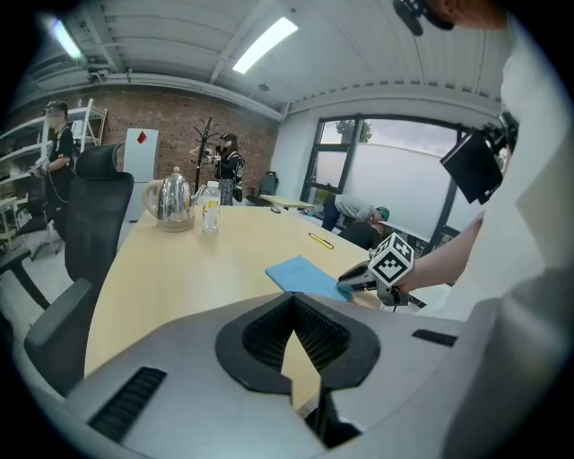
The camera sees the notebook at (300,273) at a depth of 38.8 cm.
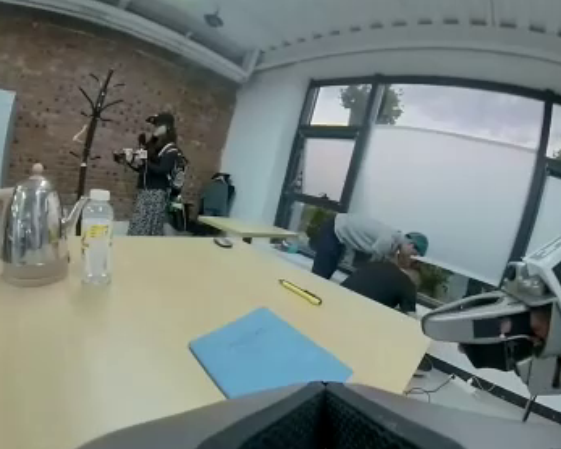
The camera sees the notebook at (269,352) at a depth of 35.8 cm.
